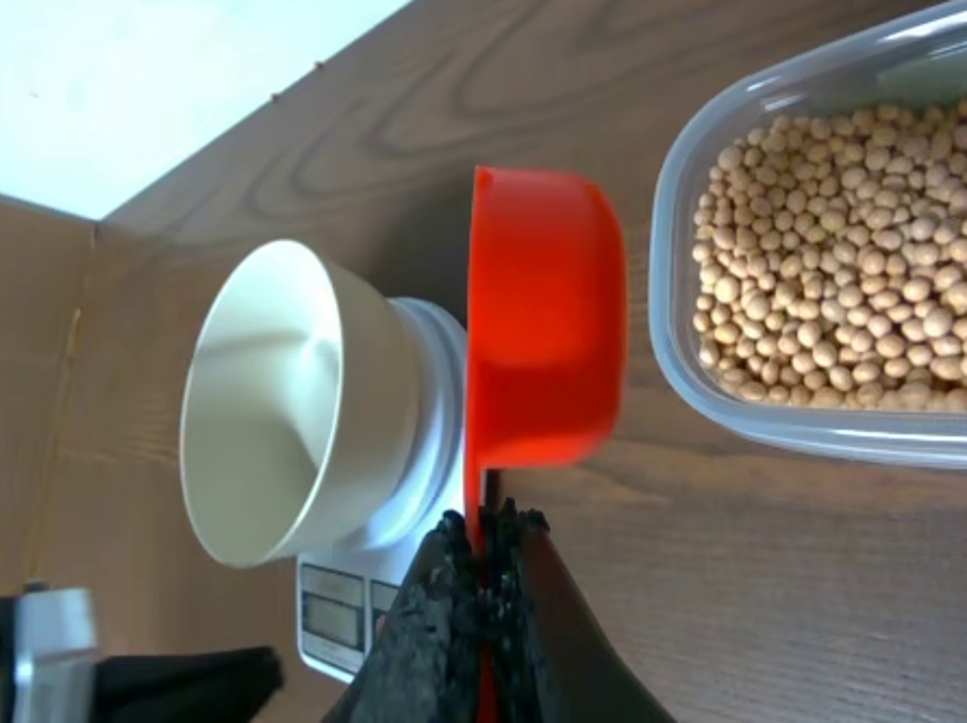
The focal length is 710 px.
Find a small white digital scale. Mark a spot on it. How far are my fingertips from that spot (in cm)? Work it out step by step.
Where the fingertips would meet: at (463, 587), depth ~ 9.5 cm
Small white digital scale: at (348, 572), depth ~ 40.7 cm
Ahead = object depth - fingertip depth = 40.7 - 9.5 = 31.2 cm
Right of the fingertips ~ -6.7 cm
Down from the fingertips ~ 10.6 cm
Distance = sqrt(ahead**2 + right**2 + down**2) = sqrt(31.2**2 + (-6.7)**2 + 10.6**2) = 33.6 cm
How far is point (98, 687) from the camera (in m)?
0.31
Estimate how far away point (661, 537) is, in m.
0.29
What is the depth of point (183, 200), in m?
0.79
